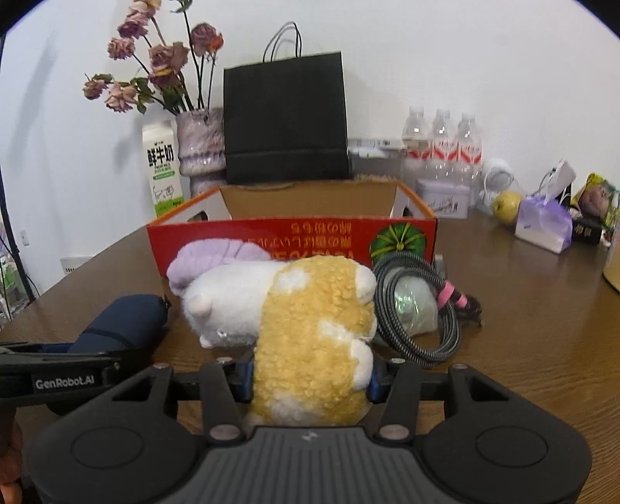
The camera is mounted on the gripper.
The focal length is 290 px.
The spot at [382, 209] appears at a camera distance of 48.1 centimeters.
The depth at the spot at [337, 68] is 42.9 centimeters.
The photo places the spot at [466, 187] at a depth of 49.0 centimeters.
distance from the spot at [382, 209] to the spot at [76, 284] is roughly 52.7 centimeters
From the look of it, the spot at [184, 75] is 53.4 centimeters from the camera.
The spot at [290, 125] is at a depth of 50.5 centimeters.
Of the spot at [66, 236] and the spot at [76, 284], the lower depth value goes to the spot at [76, 284].
